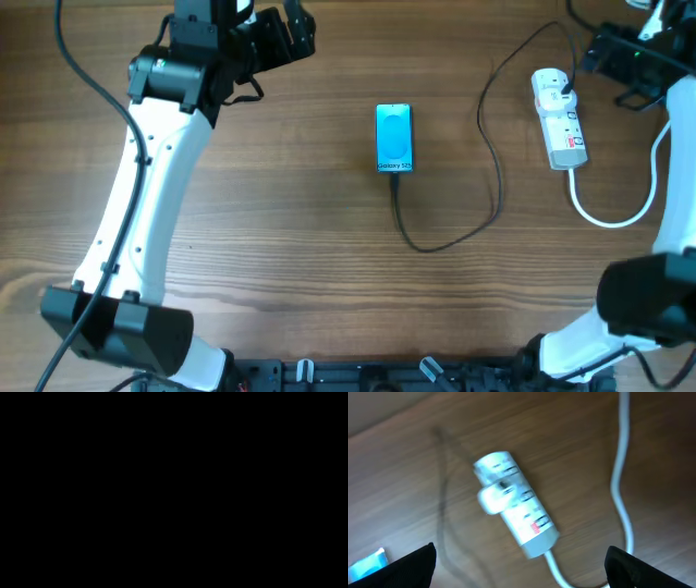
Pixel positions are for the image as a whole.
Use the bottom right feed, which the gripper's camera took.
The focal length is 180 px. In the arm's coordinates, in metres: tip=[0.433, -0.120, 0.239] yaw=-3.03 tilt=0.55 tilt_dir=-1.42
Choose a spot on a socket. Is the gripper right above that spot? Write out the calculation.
Socket: at (517, 515)
Going straight down, the gripper lands at: (523, 523)
Gap right in the picture ≈ -0.010 m
Gap up in the picture ≈ 0.015 m
Picture right, in the arm's axes = (cos(yaw), sin(yaw)) = (cos(-3.03), sin(-3.03)) = (-0.994, -0.111)
Picture up, in the arm's axes = (-sin(yaw), cos(yaw)) = (0.111, -0.994)
Move = gap right × picture right + gap up × picture up = -0.010 × (-0.994, -0.111) + 0.015 × (0.111, -0.994) = (0.012, -0.014) m
Goal = tip + move = (0.433, -0.120) + (0.012, -0.014) = (0.445, -0.134) m
Distance to move = √(0.012² + (-0.014)²) = 0.018 m
Lined up (within 0.02 m)? 0.018 < 0.02, so yes
